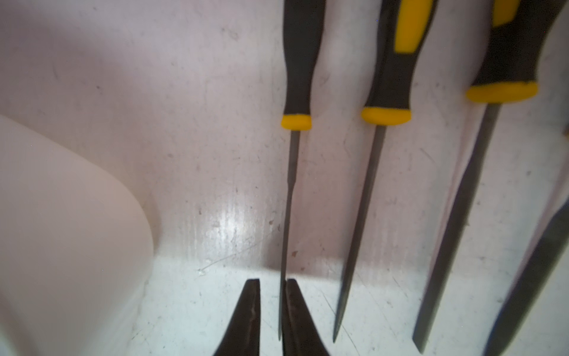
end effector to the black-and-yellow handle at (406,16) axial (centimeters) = 1.9
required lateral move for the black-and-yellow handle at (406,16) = right
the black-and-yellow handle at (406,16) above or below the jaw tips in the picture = above
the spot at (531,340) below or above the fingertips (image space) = below
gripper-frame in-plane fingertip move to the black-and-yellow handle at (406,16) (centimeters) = 4.3 right and 10.3 up
